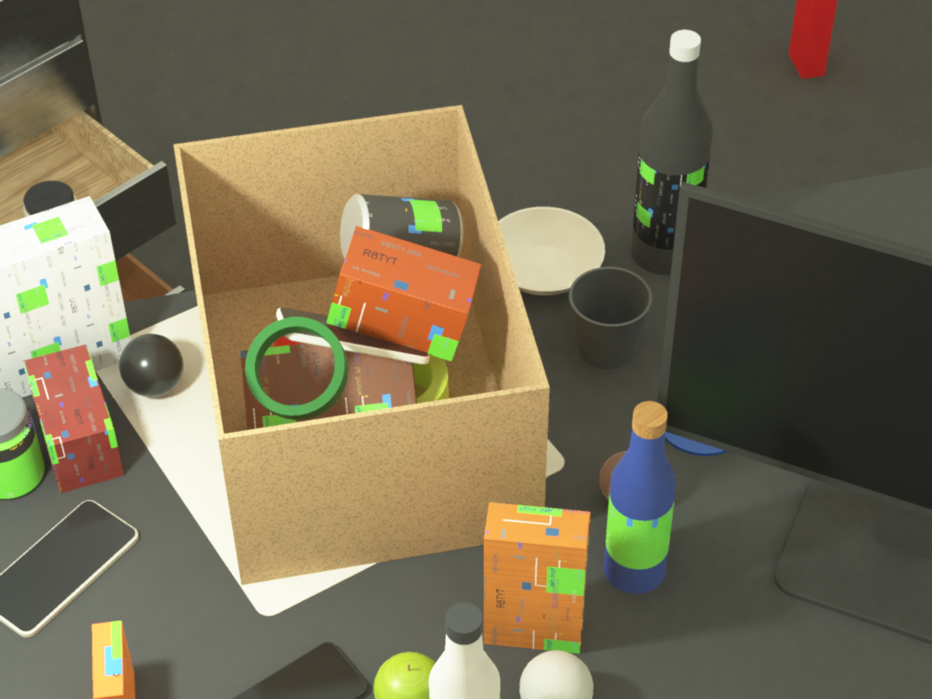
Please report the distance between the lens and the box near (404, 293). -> 1.81 metres.
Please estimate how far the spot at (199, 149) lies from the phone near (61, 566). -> 0.44 metres.
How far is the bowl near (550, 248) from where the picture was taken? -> 2.15 metres.
